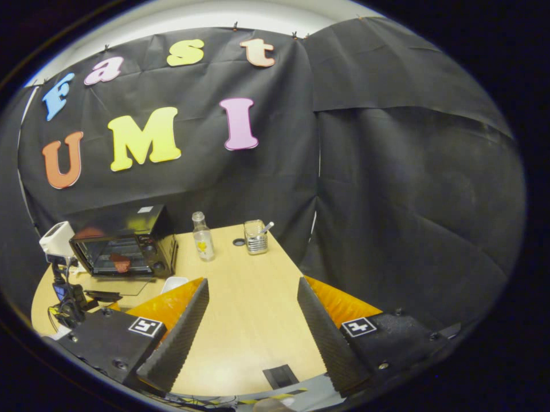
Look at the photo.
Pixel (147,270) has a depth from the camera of 42.9 cm.
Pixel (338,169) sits 84.7 cm from the camera.
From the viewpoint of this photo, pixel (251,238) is 60.2 cm away.
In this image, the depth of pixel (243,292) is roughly 44.7 cm.
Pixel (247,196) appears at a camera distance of 92.5 cm.
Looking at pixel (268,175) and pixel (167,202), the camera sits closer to pixel (167,202).
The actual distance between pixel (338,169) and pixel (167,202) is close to 85.6 cm.
